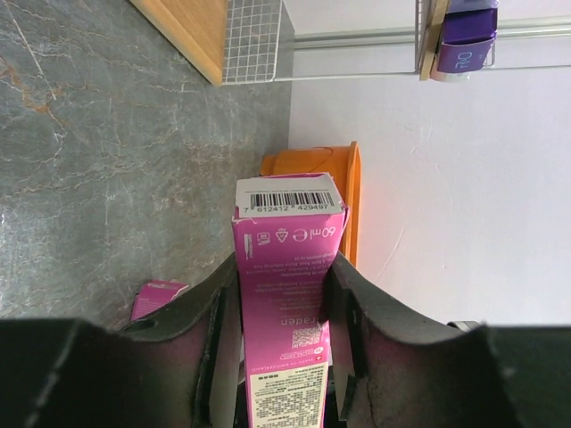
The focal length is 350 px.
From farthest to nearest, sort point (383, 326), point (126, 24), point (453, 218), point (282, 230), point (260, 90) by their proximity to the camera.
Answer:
point (453, 218) → point (260, 90) → point (126, 24) → point (282, 230) → point (383, 326)

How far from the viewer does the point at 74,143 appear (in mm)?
241

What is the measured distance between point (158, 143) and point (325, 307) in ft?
0.881

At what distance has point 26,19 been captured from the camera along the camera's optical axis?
0.205 meters

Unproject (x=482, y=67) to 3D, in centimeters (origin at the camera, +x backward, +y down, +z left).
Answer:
(-30.5, -13.0, -16.9)

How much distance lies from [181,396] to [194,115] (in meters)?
0.379

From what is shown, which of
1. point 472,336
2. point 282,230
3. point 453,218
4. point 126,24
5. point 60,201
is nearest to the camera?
point 472,336

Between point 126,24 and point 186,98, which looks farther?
point 186,98

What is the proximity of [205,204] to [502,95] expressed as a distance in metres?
0.713

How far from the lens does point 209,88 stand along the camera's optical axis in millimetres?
430

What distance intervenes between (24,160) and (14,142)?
0.011 metres

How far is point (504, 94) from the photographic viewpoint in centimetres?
76.9

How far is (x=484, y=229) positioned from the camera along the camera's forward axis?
30.25 inches

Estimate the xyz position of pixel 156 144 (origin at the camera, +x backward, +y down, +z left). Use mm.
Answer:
(-332, -67, 128)

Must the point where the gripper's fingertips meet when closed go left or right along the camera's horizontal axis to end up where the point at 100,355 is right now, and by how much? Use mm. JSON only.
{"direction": "left", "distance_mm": 20}

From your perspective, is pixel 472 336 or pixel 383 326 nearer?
pixel 472 336

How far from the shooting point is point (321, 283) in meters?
0.125

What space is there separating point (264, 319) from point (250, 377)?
1.23 inches

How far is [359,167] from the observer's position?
31.37 inches

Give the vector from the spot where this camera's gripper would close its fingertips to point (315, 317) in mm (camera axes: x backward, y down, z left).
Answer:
(16, 20, -11)

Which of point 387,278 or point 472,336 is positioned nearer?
point 472,336

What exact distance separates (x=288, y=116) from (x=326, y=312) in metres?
0.735

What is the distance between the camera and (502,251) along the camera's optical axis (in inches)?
29.85

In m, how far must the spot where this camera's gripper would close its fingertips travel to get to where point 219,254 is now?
0.350

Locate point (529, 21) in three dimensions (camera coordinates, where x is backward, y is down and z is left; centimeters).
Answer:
(-74.3, -41.6, -51.3)

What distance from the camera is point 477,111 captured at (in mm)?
779

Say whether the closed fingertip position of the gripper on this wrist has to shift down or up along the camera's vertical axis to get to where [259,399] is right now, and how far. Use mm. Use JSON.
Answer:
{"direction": "down", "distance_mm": 60}
